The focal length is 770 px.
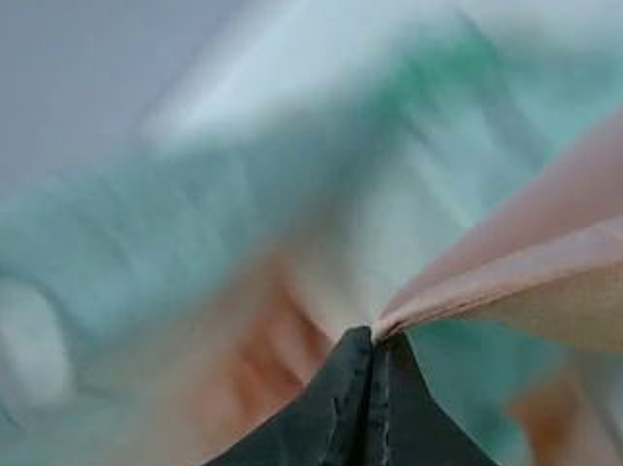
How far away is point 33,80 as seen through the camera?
0.669 metres

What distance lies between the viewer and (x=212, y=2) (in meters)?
0.645

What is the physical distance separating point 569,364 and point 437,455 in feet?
0.950

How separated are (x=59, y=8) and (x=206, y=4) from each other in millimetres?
112

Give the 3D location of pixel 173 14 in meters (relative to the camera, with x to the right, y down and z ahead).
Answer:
(-0.111, -0.178, 0.646)

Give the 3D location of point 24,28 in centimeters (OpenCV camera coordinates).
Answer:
(-22.0, -15.8, 62.2)

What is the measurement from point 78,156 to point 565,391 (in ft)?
1.829

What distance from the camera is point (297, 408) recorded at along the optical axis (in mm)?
102

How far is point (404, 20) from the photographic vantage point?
536 millimetres

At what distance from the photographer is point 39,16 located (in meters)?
0.616

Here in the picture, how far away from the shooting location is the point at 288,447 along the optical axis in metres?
0.088

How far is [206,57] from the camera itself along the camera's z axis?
2.268 ft

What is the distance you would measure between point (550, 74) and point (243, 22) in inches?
12.61

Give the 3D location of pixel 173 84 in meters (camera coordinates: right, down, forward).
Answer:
(-0.122, -0.133, 0.711)

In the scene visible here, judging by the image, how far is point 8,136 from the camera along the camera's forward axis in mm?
718

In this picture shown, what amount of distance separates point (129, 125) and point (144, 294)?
0.341m

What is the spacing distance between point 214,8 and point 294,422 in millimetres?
596

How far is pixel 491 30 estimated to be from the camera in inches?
18.67
